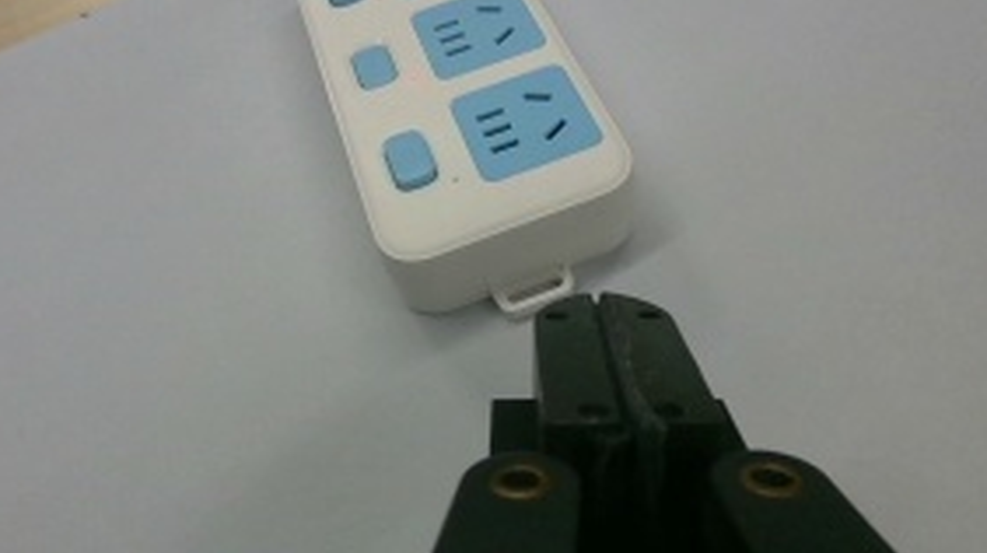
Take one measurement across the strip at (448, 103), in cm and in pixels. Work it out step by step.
Actual size ≈ 7.1 cm
Opposite edges: (340, 139), (576, 61)
Size in pixels = sqrt((576 - 340)^2 + (139 - 61)^2) = 249 px
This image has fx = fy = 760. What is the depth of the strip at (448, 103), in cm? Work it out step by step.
Distance = focal length * actual size / size in pixels = 760 * 7.1 / 249 = 21.7 cm
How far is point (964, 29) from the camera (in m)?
0.253
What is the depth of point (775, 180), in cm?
22.7
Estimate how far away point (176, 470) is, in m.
0.197
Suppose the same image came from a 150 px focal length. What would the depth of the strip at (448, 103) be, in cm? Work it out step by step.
Distance = focal length * actual size / size in pixels = 150 * 7.1 / 249 = 4.3 cm
